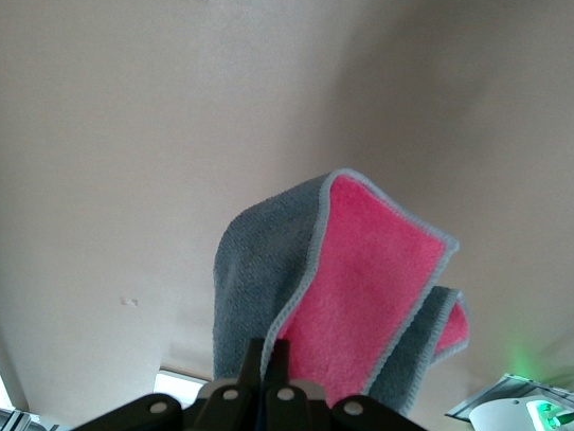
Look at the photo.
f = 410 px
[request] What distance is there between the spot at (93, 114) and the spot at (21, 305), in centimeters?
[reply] About 45.7 centimeters apart.
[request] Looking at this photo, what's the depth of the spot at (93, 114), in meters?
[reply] About 0.444 meters.
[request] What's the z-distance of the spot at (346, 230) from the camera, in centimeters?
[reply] 19.5 centimeters.
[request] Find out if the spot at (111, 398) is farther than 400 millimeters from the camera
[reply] yes
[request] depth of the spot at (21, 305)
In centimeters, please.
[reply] Depth: 71.8 centimeters.
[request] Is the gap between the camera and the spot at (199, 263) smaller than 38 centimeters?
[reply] no
